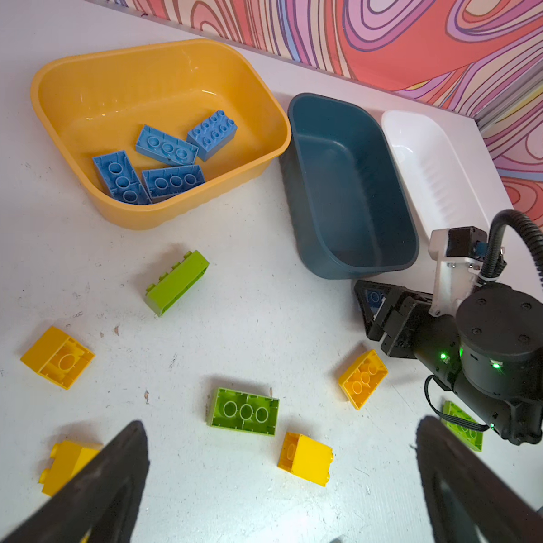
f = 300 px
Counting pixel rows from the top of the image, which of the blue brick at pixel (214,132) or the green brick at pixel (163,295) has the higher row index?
The green brick.
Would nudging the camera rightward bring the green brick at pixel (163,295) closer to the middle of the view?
No.
